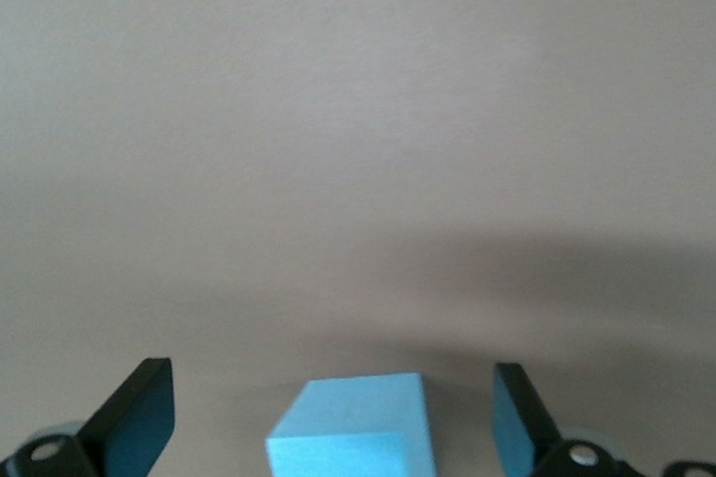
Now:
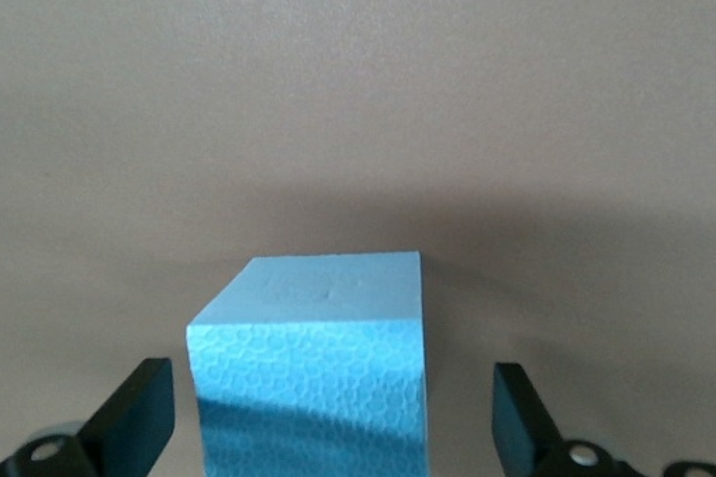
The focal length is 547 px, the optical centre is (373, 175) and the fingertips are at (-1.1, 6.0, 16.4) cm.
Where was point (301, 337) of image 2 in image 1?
[333, 447]
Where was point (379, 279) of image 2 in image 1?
[387, 397]
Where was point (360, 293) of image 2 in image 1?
[372, 410]
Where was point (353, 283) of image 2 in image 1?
[370, 402]
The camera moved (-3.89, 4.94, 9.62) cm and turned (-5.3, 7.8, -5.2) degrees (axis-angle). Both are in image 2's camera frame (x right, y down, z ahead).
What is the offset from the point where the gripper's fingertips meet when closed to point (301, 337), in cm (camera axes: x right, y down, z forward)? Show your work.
In image 1: (333, 447)
Lens distortion: small
With the camera's turn undone = (333, 447) rotated by (5.3, -7.8, 5.2) degrees = (238, 384)
Parallax in x = 238 - 301 = -63 px
Pixels from centre = 238 - 373 = -135 px
Depth = (focal length · move right - pixels from centre · move ahead) / parallax = (547 · (-3.89) - (-135) · 9.62) / (-63) = (-2127.83 - (-1298.7)) / (-63) = -829.13 / (-63) = 13.2 cm
Right of the camera = (x - centre x) · depth / focal length = (301 - 373) · 13.2 / 547 = -1.7 cm
Down from the camera = (y - centre y) · depth / focal length = (337 - 175) · 13.2 / 547 = 3.9 cm
Offset = (right, down, depth) - fingertips = (-1.7, 3.9, 13.2) - (-1.1, 6.0, 16.4) = (-0.6, -2.1, -3.2) cm
Would the fingertips close on that exact spot? no
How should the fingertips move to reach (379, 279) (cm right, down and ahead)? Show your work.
In image 1: (387, 397)
Lens distortion: small
With the camera's turn undone = (387, 397) rotated by (5.3, -7.8, 5.2) degrees = (296, 339)
Parallax in x = 296 - 379 = -83 px
Pixels from centre = 296 - 373 = -77 px
Depth = (focal length · move right - pixels from centre · move ahead) / parallax = (547 · (-3.89) - (-77) · 9.62) / (-83) = (-2127.83 - (-740.74)) / (-83) = -1387.09 / (-83) = 16.7 cm
Right of the camera = (x - centre x) · depth / focal length = (379 - 373) · 16.7 / 547 = 0.2 cm
Down from the camera = (y - centre y) · depth / focal length = (279 - 175) · 16.7 / 547 = 3.2 cm
Offset = (right, down, depth) - fingertips = (0.2, 3.2, 16.7) - (-1.1, 6.0, 16.4) = (1.3, -2.8, 0.3) cm
Would the fingertips close on that exact spot? no
